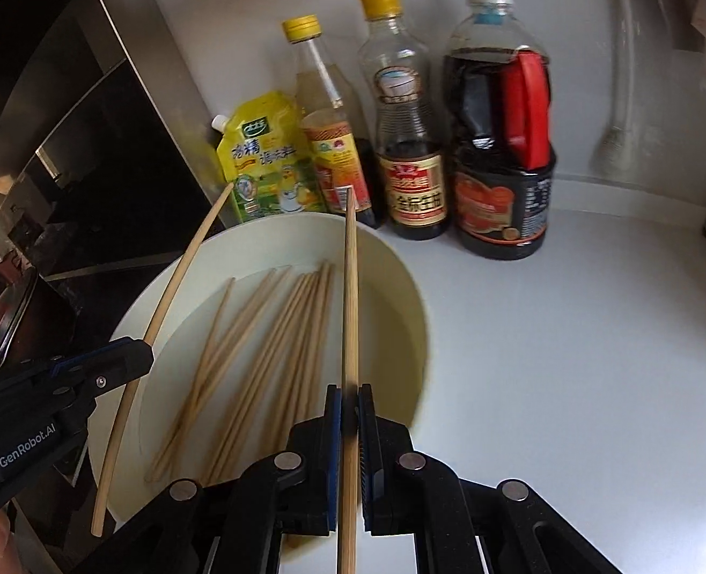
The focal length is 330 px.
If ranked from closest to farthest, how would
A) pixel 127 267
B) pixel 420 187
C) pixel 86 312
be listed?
pixel 420 187 → pixel 86 312 → pixel 127 267

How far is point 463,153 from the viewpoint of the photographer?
0.258 metres

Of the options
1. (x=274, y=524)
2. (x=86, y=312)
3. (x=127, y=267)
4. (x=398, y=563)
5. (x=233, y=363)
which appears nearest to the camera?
(x=274, y=524)

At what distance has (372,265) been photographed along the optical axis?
0.267 metres

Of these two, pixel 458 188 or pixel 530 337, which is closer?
pixel 530 337

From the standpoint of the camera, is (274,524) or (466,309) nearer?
(274,524)

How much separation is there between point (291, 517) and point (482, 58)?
0.272 metres

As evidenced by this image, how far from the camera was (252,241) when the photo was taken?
31.3cm

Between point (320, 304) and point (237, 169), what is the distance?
9.25 inches

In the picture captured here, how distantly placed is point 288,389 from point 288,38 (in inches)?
11.66

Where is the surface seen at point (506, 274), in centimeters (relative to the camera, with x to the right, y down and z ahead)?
(14.6, -1.4, 29.1)

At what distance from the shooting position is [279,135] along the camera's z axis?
0.356 m

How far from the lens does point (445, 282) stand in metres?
0.304

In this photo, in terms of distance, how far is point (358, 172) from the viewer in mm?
314

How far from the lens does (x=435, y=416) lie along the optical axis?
0.221 m

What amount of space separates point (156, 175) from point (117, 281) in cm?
26.1

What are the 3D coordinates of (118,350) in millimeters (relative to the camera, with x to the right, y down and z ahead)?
(-112, 27, 126)

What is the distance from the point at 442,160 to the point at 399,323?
0.513ft

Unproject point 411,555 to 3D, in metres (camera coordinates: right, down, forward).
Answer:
(0.039, 0.171, 0.158)

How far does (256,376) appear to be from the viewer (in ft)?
0.813

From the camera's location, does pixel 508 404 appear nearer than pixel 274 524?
No

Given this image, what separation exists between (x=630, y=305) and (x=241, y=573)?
1.129 feet

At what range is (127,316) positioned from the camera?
0.877ft
